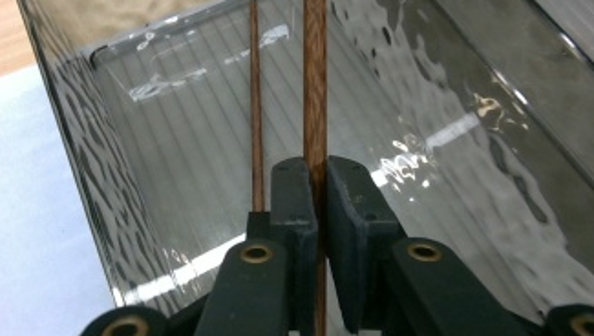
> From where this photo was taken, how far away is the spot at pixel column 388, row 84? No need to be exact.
Around 224 millimeters.
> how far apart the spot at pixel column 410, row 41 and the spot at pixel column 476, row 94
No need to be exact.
Around 43 millimeters.
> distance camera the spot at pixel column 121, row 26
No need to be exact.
Around 238 millimeters.
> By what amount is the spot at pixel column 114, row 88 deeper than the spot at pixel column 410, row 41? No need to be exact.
Around 42 millimeters.
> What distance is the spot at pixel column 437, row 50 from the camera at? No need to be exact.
Around 172 millimeters.
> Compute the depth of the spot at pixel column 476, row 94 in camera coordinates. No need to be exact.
Around 162 millimeters.
